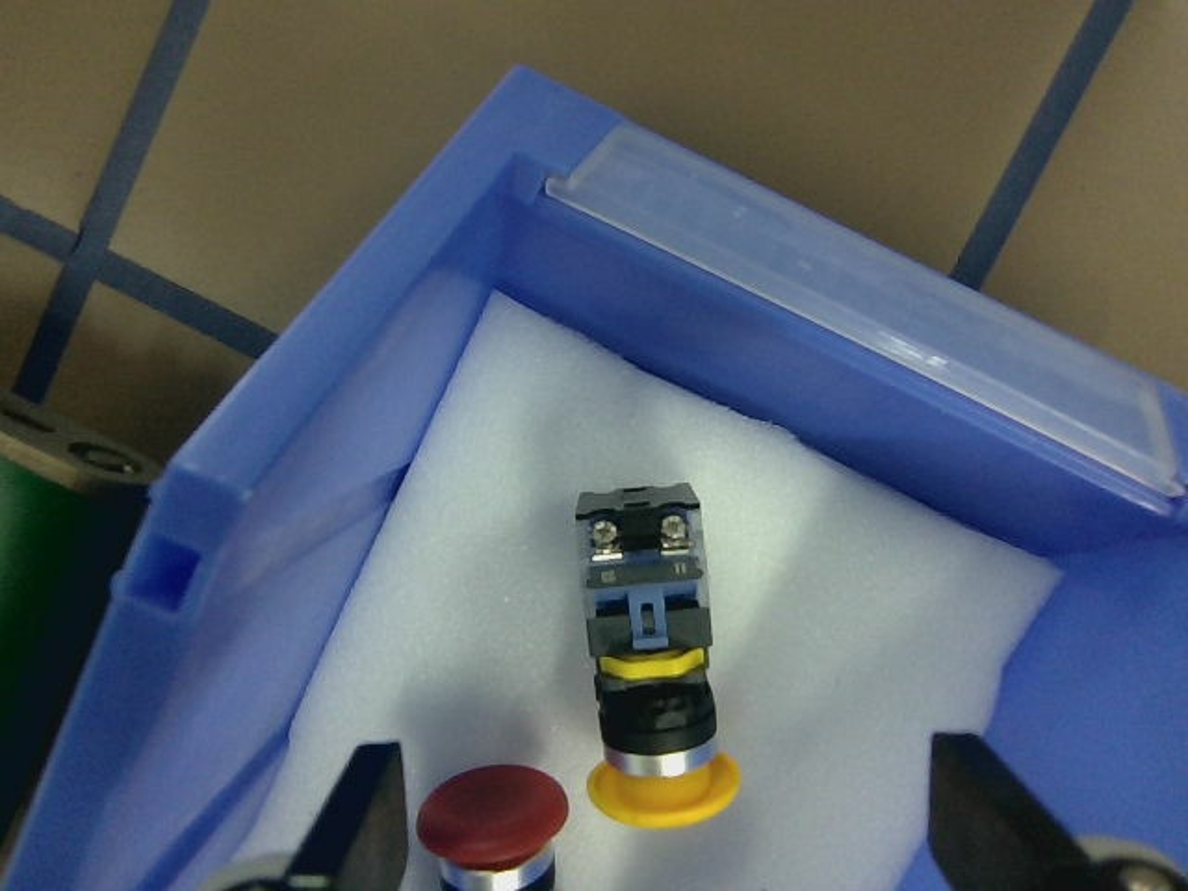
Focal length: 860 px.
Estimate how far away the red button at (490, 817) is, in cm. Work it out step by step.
True size ≈ 3.7 cm
Edge pixels: (418, 817), (565, 817)
Size in pixels = 565 - 418 = 147 px
Depth = focal length · true size / size in pixels = 860 · 3.7 / 147 = 21.6 cm
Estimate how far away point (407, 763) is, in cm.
24.1
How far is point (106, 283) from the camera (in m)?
0.257
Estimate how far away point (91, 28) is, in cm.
24.9
